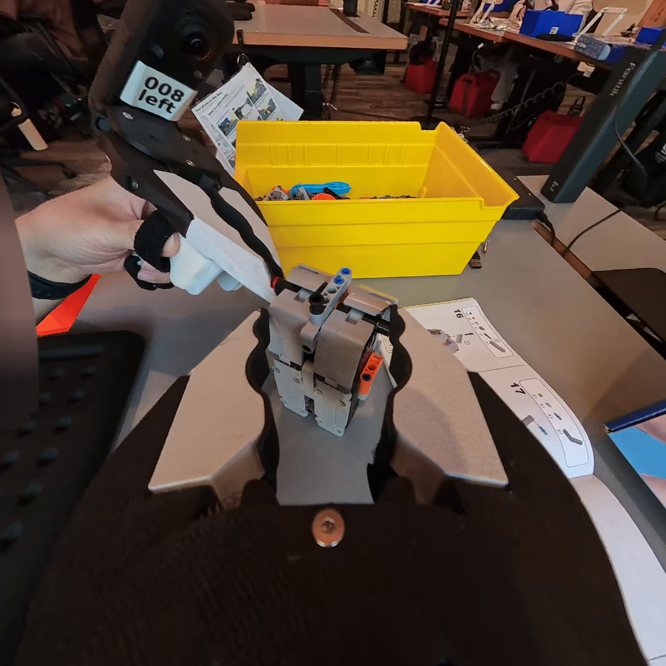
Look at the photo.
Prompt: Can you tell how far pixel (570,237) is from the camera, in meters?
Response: 0.403m

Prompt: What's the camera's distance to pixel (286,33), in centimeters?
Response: 106.3cm

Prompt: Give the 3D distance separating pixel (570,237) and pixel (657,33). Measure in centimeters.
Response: 193.0cm

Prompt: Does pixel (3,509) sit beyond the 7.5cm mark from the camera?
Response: Yep

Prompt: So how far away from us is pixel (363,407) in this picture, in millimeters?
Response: 235mm

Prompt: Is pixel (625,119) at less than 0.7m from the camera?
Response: Yep

